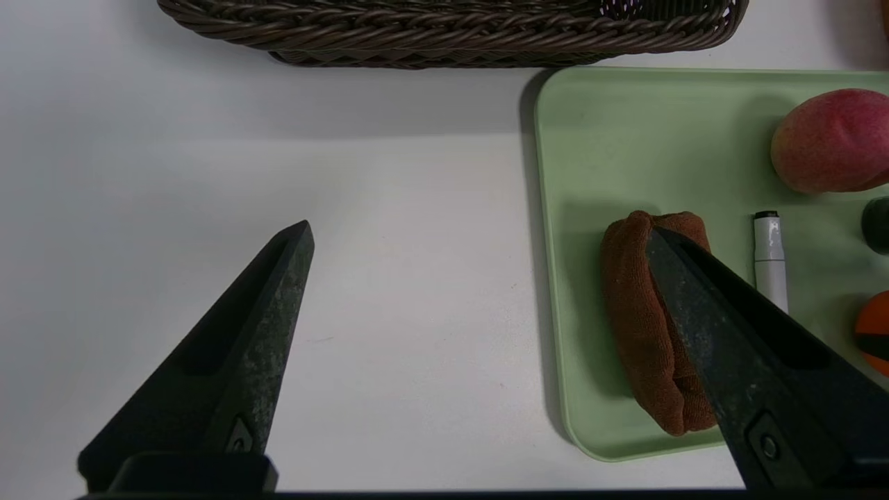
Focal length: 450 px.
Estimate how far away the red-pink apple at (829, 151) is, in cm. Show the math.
True size: about 6.7 cm
Endpoints: (829, 92), (829, 192)
Apparent size = 192 - 92 = 100 px
Distance from the camera = focal length * true size / apparent size = 450 * 6.7 / 100 = 30.1 cm
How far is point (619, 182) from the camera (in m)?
0.321
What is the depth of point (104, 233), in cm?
26.4
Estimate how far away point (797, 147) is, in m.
0.309
